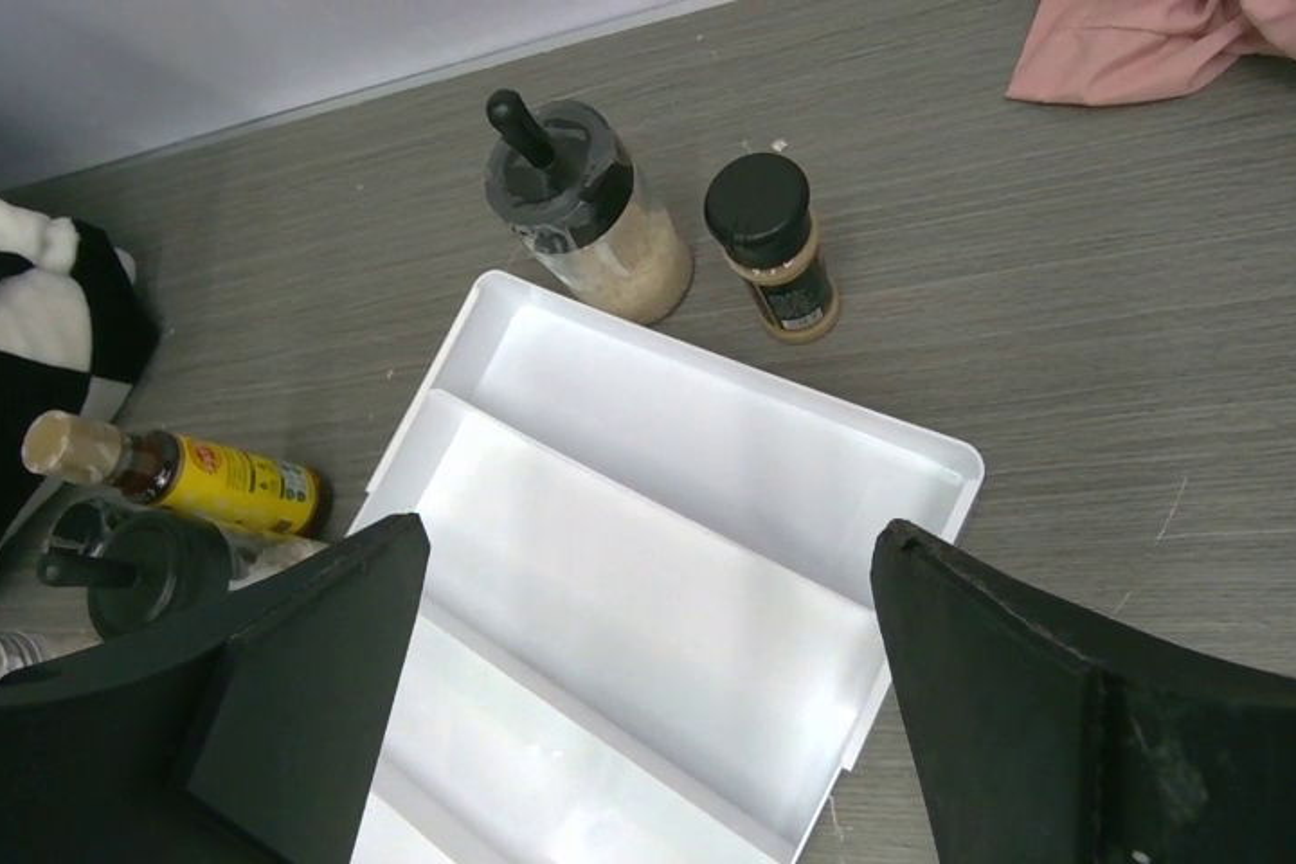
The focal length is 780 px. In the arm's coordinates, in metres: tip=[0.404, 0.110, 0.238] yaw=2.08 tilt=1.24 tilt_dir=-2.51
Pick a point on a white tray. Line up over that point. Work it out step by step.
White tray: pixel (657, 495)
Where the gripper would land: (817, 639)
Error right in the image ≈ -0.073 m
Error up in the image ≈ 0.073 m
Image right, in the arm's axes = (cos(yaw), sin(yaw)) = (cos(2.08), sin(2.08)) = (-0.487, 0.873)
Image up, in the arm's axes = (-sin(yaw), cos(yaw)) = (-0.873, -0.487)
Move = error right × image right + error up × image up = -0.073 × (-0.487, 0.873) + 0.073 × (-0.873, -0.487) = (-0.028, -0.099) m
Target = tip + move = (0.404, 0.110) + (-0.028, -0.099) = (0.376, 0.011) m
Distance to move = √((-0.028)² + (-0.099)²) = 0.103 m
Lined up already (within 0.02 m)? 0.103 ≥ 0.02, so no
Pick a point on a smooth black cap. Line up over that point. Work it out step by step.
Smooth black cap: pixel (758, 189)
Where the gripper would land: (817, 639)
Error right in the image ≈ 0.007 m (measured parallel to the ground, though from here the point appears left of the landing spot)
Error up in the image ≈ 0.158 m
Image right, in the arm's axes = (cos(yaw), sin(yaw)) = (cos(2.08), sin(2.08)) = (-0.487, 0.873)
Image up, in the arm's axes = (-sin(yaw), cos(yaw)) = (-0.873, -0.487)
Move = error right × image right + error up × image up = 0.007 × (-0.487, 0.873) + 0.158 × (-0.873, -0.487) = (-0.141, -0.071) m
Target = tip + move = (0.404, 0.110) + (-0.141, -0.071) = (0.263, 0.039) m
Distance to move = √((-0.141)² + (-0.071)²) = 0.158 m
Lined up already (within 0.02 m)? 0.158 ≥ 0.02, so no
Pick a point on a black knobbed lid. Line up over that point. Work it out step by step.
Black knobbed lid: pixel (557, 166)
Where the gripper would land: (817, 639)
Error right in the image ≈ -0.076 m
Error up in the image ≈ 0.186 m
Image right, in the arm's axes = (cos(yaw), sin(yaw)) = (cos(2.08), sin(2.08)) = (-0.487, 0.873)
Image up, in the arm's axes = (-sin(yaw), cos(yaw)) = (-0.873, -0.487)
Move = error right × image right + error up × image up = -0.076 × (-0.487, 0.873) + 0.186 × (-0.873, -0.487) = (-0.125, -0.157) m
Target = tip + move = (0.404, 0.110) + (-0.125, -0.157) = (0.279, -0.047) m
Distance to move = √((-0.125)² + (-0.157)²) = 0.201 m
Lined up already (within 0.02 m)? 0.201 ≥ 0.02, so no
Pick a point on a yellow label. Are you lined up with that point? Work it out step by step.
Yellow label: pixel (249, 490)
Where the gripper would land: (817, 639)
Error right in the image ≈ -0.279 m
Error up in the image ≈ 0.081 m
Image right, in the arm's axes = (cos(yaw), sin(yaw)) = (cos(2.08), sin(2.08)) = (-0.487, 0.873)
Image up, in the arm's axes = (-sin(yaw), cos(yaw)) = (-0.873, -0.487)
Move = error right × image right + error up × image up = -0.279 × (-0.487, 0.873) + 0.081 × (-0.873, -0.487) = (0.065, -0.283) m
Target = tip + move = (0.404, 0.110) + (0.065, -0.283) = (0.469, -0.173) m
Distance to move = √(0.065² + (-0.283)²) = 0.290 m
Lined up (within 0.02 m)? 0.290 ≥ 0.02, so no
